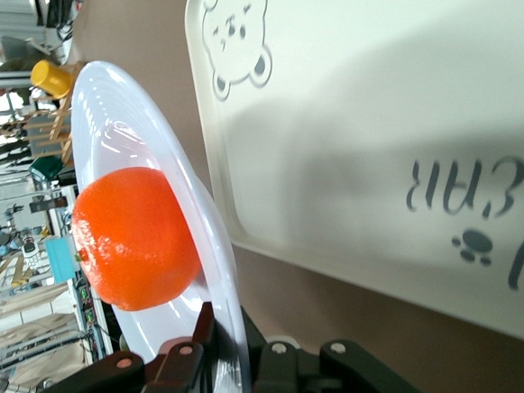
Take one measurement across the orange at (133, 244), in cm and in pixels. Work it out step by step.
Real size ≈ 7.0 cm
Edge pixels: (109, 173), (155, 305)
Size in the image = √((155 - 109)² + (305 - 173)²) = 140 px
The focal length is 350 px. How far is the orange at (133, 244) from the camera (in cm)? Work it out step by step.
Depth = focal length × real size / size in the image = 350 × 7.0 / 140 = 17.5 cm
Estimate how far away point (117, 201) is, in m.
0.166
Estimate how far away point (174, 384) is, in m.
0.093
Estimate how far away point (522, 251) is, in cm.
16.6
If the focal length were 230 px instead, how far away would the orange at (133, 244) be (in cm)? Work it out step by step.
Depth = focal length × real size / size in the image = 230 × 7.0 / 140 = 11.5 cm
